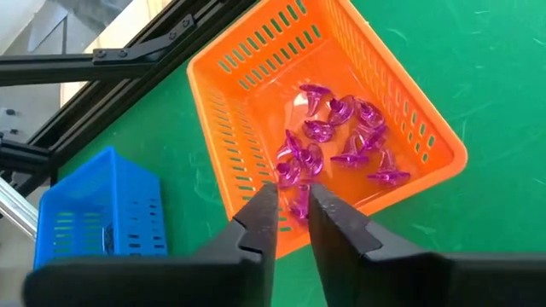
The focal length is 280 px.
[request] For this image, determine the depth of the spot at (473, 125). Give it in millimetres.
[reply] 156mm.
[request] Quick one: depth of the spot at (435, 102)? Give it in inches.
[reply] 6.7in.
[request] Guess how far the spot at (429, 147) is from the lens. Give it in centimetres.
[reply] 13.1cm.
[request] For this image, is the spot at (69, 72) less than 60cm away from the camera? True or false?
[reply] True.
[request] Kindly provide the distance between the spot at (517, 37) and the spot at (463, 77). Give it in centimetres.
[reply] 3.3cm.
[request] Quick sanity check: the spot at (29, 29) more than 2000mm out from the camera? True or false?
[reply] True.
